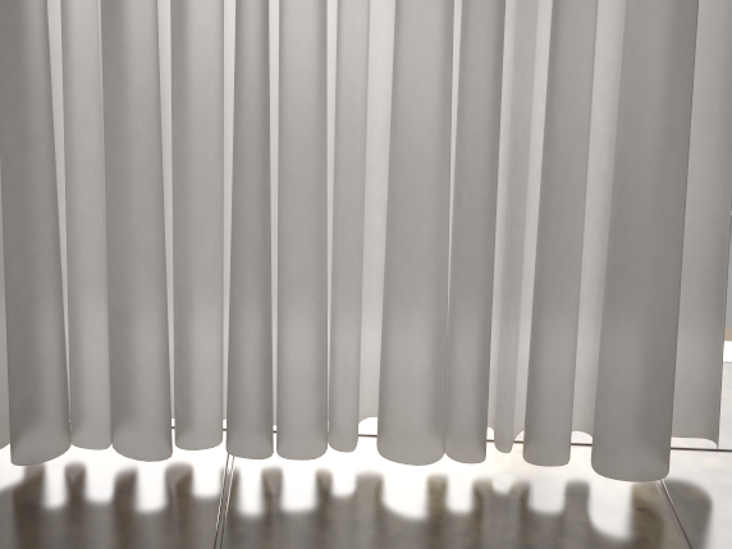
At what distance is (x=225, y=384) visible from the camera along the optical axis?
94cm

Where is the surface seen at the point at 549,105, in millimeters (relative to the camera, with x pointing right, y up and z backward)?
(133, 120, -810)

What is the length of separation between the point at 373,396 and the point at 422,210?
0.63 feet

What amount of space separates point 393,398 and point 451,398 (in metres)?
0.04

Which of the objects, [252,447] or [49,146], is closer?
[49,146]

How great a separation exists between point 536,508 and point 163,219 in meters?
0.35

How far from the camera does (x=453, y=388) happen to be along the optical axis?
0.90 metres

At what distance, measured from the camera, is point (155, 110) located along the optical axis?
79 centimetres

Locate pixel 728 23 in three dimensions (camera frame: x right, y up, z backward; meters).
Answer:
(0.27, 0.18, -0.81)

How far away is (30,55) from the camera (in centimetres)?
76

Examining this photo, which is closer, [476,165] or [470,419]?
[476,165]

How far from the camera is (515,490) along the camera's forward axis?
935 millimetres

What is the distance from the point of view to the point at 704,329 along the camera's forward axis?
3.05 ft

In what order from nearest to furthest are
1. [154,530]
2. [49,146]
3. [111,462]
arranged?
[49,146]
[154,530]
[111,462]

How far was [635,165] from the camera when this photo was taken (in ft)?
2.66

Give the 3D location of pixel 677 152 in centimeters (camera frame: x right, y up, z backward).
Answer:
(22, 9, -81)

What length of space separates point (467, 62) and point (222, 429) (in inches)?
13.9

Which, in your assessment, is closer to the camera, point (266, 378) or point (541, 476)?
point (266, 378)

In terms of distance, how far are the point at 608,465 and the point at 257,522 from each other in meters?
0.26

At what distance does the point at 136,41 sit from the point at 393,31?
19cm

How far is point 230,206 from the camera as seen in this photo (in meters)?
0.87

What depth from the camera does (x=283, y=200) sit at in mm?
825

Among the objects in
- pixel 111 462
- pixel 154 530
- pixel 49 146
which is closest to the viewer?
pixel 49 146
